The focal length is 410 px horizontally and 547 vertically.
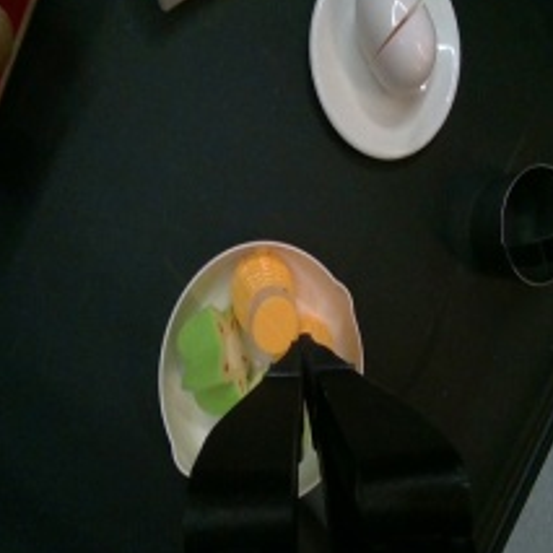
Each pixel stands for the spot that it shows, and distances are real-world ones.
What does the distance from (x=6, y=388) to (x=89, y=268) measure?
0.236ft

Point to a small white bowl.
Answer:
(193, 421)

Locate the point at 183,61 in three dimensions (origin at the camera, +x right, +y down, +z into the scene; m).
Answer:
(-0.055, -0.095, 0.244)

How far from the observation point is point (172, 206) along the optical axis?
0.246 m

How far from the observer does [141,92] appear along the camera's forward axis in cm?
24.2

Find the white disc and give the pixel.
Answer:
[385, 58]

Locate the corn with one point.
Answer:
(271,307)

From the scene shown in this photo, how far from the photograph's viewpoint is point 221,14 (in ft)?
0.805

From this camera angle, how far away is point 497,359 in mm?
277

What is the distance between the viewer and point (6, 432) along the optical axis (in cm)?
24.0

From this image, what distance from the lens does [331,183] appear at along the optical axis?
25.7 cm

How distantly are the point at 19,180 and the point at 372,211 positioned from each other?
21.0 cm

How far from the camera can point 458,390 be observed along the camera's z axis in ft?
0.899

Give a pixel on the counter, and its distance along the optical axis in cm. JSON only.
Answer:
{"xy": [110, 250], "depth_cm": 24.3}

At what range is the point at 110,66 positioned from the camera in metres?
0.239

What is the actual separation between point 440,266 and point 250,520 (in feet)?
0.761

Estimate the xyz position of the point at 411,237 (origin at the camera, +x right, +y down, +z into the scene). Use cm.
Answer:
(8.8, -1.9, 26.5)

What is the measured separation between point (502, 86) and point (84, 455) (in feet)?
1.058
